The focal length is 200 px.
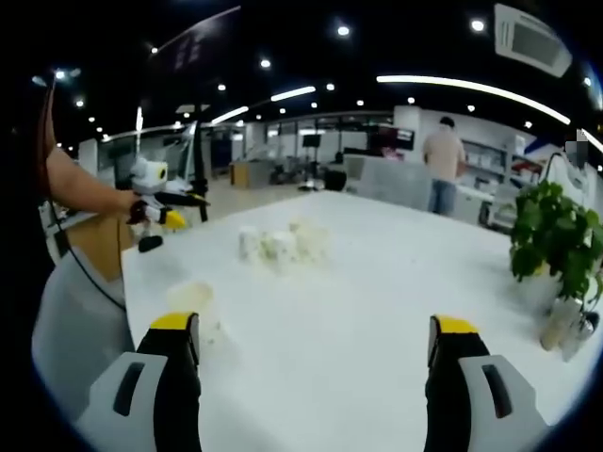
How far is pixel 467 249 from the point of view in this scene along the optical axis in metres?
0.549

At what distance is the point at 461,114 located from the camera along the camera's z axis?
3.221m

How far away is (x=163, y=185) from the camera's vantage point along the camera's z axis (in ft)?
1.124

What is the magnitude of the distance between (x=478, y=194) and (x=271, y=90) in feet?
15.998

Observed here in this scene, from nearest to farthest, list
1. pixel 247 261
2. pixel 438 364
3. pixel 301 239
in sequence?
pixel 438 364
pixel 301 239
pixel 247 261

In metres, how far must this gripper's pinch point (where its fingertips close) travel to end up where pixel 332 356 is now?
0.167

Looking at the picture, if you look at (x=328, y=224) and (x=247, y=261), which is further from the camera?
(x=328, y=224)

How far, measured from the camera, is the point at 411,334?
265 mm

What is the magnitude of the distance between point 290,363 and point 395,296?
0.243 m

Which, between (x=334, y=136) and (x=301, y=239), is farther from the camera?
(x=334, y=136)

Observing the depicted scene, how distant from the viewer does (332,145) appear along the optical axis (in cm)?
555.6

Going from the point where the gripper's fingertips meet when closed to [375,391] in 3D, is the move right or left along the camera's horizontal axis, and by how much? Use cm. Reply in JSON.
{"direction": "right", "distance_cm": 6.9}

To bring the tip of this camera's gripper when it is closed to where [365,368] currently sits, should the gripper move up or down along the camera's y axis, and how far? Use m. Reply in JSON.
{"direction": "down", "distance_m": 0.134}

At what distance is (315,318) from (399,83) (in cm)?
478.7

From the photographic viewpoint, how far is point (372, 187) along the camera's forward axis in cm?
114.8

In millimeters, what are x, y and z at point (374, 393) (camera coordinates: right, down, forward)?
(79, 205, 177)

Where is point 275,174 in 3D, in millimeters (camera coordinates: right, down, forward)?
(-1056, -1602, 5693)

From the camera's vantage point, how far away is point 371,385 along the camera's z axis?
189mm

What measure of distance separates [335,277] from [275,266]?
0.134 m

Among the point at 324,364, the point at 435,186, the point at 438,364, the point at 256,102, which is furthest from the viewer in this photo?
the point at 256,102

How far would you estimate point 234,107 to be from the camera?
4.820 m

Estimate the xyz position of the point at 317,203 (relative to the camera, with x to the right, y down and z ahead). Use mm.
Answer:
(28, -125, 995)

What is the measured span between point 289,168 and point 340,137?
176.7 cm

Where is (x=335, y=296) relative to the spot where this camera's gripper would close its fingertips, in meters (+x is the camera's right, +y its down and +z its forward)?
(0.036, 0.073, 0.239)

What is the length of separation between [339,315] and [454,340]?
27.1cm

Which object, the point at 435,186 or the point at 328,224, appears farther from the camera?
the point at 435,186

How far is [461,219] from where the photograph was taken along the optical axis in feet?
6.940
